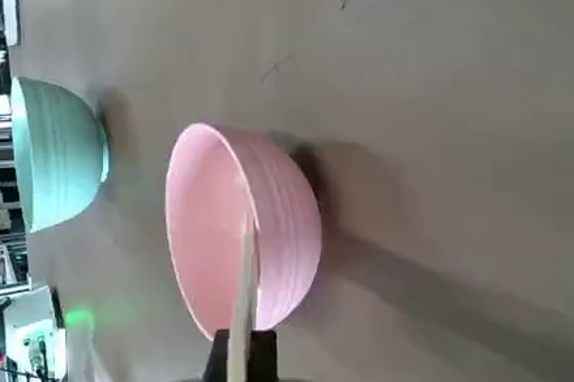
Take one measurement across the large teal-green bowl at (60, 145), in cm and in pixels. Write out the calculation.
Physical span: about 16.7 cm
Opposite edges: (53, 85), (68, 220)
Span in pixels = sqrt((68 - 53)^2 + (220 - 85)^2) = 136 px
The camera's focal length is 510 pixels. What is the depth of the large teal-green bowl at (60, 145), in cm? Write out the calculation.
Distance = focal length * physical span / span in pixels = 510 * 16.7 / 136 = 62.6 cm
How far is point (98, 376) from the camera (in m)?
0.85
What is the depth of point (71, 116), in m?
0.60
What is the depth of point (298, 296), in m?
0.25
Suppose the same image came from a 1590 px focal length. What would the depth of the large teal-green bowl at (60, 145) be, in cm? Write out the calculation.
Distance = focal length * physical span / span in pixels = 1590 * 16.7 / 136 = 195.2 cm
